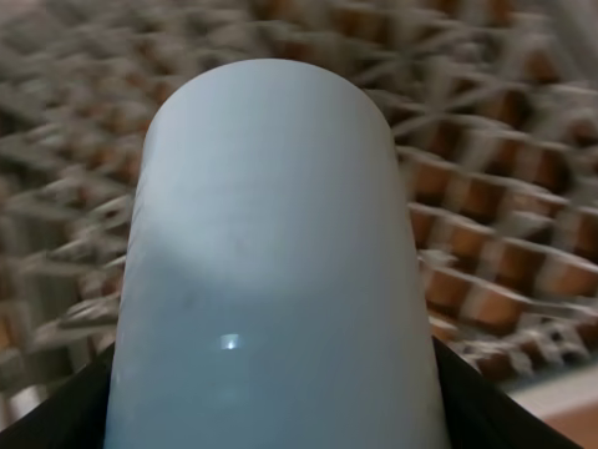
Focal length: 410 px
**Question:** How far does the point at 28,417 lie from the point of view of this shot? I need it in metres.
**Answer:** 0.062

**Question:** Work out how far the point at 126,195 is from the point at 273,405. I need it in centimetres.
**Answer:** 33.9

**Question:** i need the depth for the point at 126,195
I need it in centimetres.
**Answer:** 35.9

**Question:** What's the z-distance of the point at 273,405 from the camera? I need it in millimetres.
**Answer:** 61

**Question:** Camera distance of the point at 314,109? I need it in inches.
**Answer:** 3.3

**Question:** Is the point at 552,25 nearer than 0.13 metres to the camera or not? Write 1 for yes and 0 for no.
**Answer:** 0

